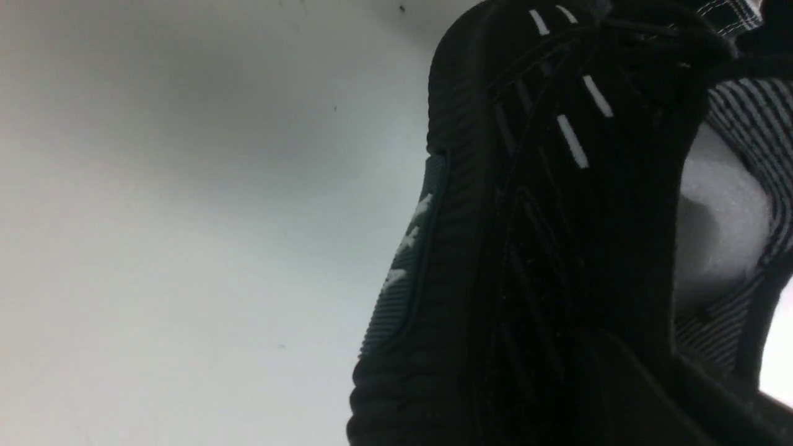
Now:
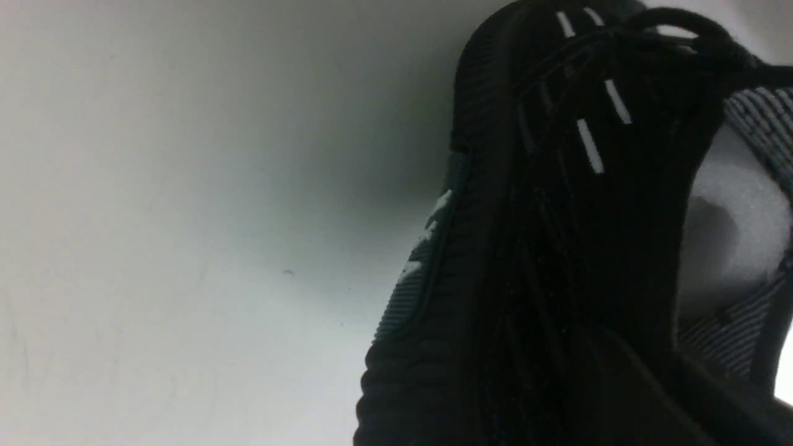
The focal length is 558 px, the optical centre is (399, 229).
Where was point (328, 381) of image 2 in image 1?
[321, 430]
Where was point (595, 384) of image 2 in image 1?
on the gripper
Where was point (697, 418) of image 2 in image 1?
on the gripper
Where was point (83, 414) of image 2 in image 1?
out of view
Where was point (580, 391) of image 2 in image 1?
on the gripper
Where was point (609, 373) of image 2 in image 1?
on the gripper
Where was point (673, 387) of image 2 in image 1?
on the gripper
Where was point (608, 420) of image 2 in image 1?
on the gripper
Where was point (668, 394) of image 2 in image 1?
on the gripper
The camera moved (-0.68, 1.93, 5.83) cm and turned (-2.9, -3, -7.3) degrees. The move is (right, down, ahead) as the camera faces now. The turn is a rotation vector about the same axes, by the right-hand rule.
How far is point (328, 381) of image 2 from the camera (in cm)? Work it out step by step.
Same point in image 1: (321, 430)
Lens distortion: small
Without the rotation = (321, 430) rotated by (2.9, 3, 7.3) degrees = (329, 388)
Disparity in y = 388 − 381 = 7 px, too small to triangulate
Estimated depth ≈ 22.9 cm
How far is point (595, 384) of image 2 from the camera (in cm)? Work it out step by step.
Same point in image 1: it moves with the camera, so can't triangulate
Estimated depth ≈ 9.7 cm
